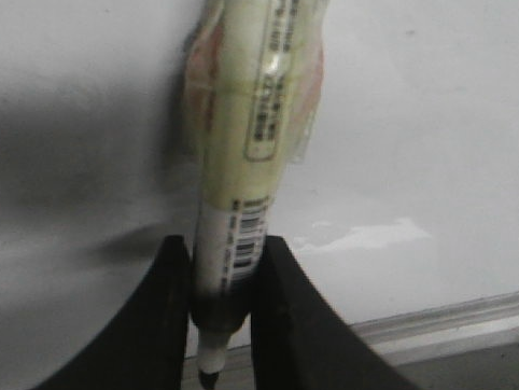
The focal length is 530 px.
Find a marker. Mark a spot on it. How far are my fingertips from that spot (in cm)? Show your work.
Where the fingertips would meet: pixel (224, 275), depth ≈ 11.6 cm
Marker: pixel (252, 77), depth ≈ 8.6 cm
Forward = object depth - fingertip depth = 8.6 - 11.6 = -3.0 cm
Right of the fingertips ≈ 0.5 cm
Down from the fingertips ≈ -4.1 cm
Distance = sqrt(forward^2 + right^2 + down^2) = sqrt((-3.0)^2 + 0.5^2 + (-4.1)^2) = 5.1 cm
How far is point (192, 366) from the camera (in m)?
0.165
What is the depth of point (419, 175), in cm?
14.1
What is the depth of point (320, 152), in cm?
13.3
